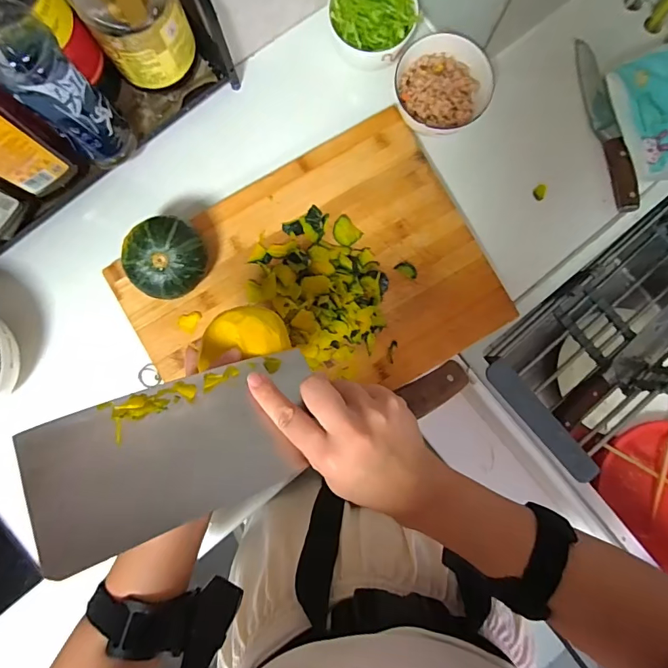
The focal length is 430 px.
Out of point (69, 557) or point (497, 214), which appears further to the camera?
point (497, 214)

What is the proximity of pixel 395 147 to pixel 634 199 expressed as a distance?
0.995 ft

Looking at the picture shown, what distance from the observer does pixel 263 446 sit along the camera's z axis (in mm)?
285

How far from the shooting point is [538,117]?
1.854 ft

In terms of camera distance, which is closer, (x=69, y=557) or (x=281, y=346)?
(x=69, y=557)

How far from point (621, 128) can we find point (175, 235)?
0.558 meters

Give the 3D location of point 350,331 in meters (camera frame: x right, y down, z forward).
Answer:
(0.020, -0.003, 0.504)

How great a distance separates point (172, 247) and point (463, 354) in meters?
0.362

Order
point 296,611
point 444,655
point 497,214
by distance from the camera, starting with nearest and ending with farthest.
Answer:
1. point 444,655
2. point 296,611
3. point 497,214

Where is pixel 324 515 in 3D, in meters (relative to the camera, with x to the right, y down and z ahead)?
(-0.010, 0.184, 0.436)

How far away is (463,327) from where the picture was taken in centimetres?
53.4

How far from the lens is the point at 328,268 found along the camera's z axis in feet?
1.682

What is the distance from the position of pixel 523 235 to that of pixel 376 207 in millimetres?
203

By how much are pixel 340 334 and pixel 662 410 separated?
581mm

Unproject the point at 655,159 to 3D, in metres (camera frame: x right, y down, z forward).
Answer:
(0.386, -0.210, 0.516)

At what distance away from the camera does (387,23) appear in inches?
19.47

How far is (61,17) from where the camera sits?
41.3cm

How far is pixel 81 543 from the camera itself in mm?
217

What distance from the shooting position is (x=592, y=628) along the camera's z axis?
286 mm

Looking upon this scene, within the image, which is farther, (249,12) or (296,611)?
(249,12)

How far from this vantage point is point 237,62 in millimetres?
539

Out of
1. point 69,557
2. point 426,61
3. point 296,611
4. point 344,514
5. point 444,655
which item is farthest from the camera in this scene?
point 426,61

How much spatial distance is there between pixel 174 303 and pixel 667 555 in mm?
899
